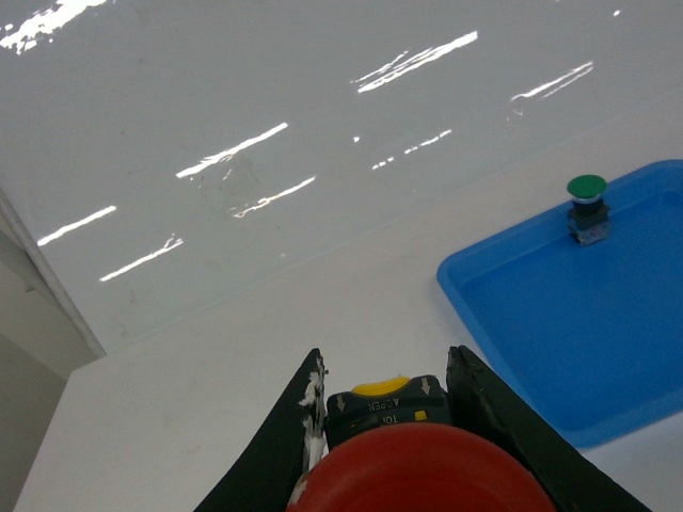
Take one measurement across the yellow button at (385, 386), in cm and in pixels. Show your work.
True size ≈ 1.2 cm
Edge pixels: (355, 393), (408, 382)
Size in the image = sqrt((408 - 355)^2 + (393 - 382)^2) = 54 px
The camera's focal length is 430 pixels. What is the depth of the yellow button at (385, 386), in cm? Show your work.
Depth = focal length * true size / size in the image = 430 * 1.2 / 54 = 9.6 cm
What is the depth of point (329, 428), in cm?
8.7
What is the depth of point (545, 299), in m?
0.464
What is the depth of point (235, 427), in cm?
50.1
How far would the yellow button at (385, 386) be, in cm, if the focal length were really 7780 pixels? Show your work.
Depth = focal length * true size / size in the image = 7780 * 1.2 / 54 = 172.9 cm
